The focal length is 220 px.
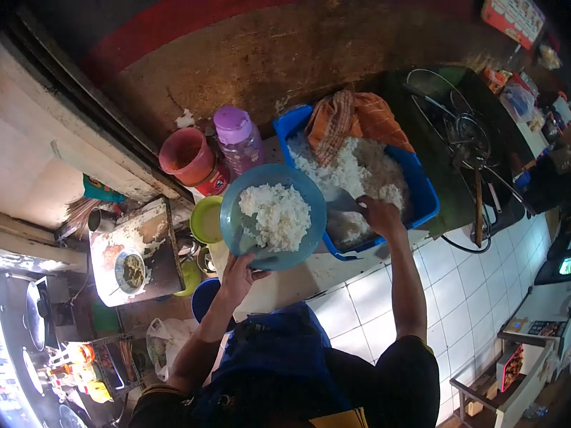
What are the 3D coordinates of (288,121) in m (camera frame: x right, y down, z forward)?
(0.011, -0.270, 0.601)

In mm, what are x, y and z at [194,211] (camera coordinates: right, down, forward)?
(-281, -10, 640)

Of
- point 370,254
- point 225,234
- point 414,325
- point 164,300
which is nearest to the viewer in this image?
point 414,325

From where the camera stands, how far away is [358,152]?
686 mm

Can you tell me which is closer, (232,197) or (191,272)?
(232,197)

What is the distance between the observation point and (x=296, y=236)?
0.45 metres

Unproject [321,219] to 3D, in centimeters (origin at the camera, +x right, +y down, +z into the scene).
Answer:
(7.4, 1.2, 44.9)

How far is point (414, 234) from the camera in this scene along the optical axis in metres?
1.35

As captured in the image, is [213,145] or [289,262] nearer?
[289,262]

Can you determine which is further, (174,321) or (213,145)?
(174,321)

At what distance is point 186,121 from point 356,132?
508mm

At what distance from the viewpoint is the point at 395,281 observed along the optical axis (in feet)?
1.32

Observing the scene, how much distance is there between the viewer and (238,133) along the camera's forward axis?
474 millimetres

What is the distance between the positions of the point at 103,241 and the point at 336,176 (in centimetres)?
100.1

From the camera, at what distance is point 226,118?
454 mm

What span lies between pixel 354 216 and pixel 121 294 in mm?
956

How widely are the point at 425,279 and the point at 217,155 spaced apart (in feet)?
4.90

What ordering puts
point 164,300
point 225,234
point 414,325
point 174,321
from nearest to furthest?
point 414,325 < point 225,234 < point 174,321 < point 164,300

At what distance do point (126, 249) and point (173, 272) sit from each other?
0.23m

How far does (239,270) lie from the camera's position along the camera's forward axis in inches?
16.29

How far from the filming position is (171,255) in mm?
674

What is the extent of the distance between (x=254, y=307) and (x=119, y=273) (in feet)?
1.78

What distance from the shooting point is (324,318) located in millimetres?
1234
